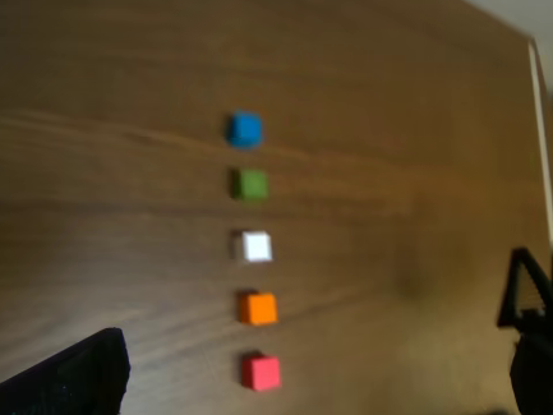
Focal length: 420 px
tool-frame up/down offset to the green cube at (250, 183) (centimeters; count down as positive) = 9.4
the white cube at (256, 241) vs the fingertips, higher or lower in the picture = higher
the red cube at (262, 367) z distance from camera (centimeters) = 38.3
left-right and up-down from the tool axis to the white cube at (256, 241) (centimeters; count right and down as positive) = -7.5, 14.2
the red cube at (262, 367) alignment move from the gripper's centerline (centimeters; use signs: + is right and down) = -6.1, 23.2
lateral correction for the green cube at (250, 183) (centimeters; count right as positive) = -8.4
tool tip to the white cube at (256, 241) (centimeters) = 31.7
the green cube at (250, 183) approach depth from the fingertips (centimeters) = 30.7
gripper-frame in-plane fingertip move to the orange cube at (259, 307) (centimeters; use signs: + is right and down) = -6.7, 19.2
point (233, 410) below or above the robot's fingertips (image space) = below
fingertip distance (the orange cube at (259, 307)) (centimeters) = 31.1
